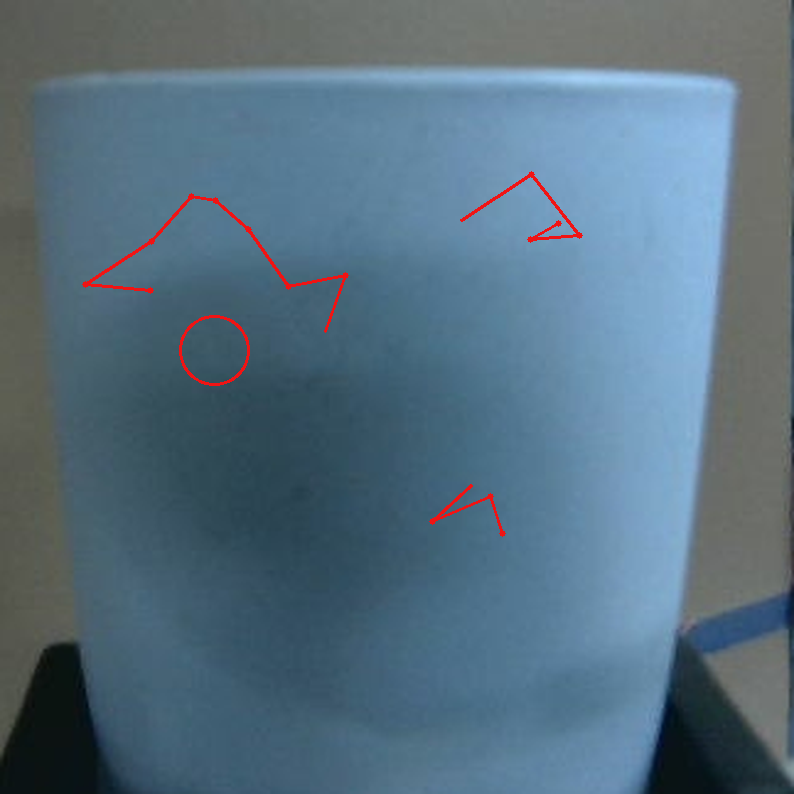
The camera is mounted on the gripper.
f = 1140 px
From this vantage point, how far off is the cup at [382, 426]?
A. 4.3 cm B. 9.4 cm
B
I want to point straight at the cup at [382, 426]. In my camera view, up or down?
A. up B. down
A
